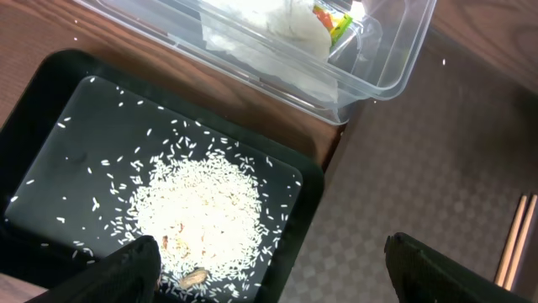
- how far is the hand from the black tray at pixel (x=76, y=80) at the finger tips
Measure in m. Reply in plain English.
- About 0.275 metres straight-line.
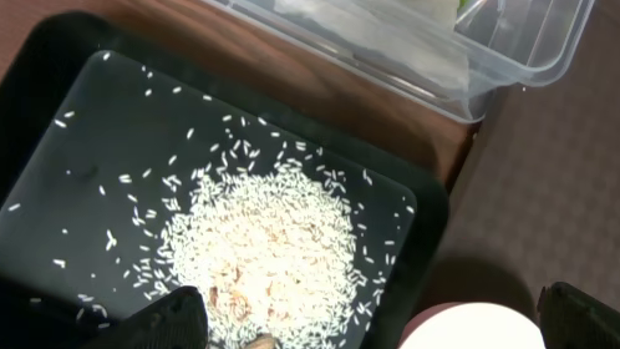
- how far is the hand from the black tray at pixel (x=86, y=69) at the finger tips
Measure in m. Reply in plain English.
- About 0.274 metres straight-line.
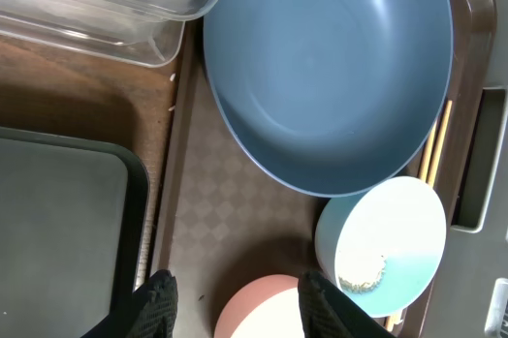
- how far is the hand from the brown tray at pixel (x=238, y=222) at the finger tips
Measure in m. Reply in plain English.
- About 0.157 metres straight-line.
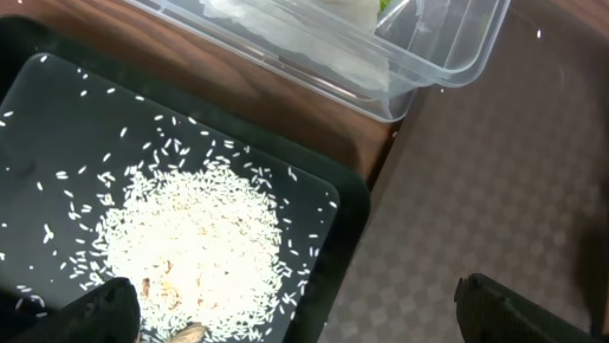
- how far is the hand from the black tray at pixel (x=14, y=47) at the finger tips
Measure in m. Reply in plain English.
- About 0.268 metres straight-line.
